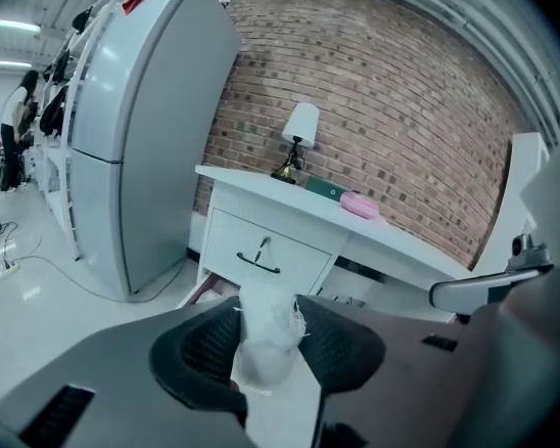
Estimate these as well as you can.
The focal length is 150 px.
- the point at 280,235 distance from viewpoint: 355 mm
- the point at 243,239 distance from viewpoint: 375 mm
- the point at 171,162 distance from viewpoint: 598 mm
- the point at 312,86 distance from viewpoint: 703 mm
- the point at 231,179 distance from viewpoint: 277 mm
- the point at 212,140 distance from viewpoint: 856 mm
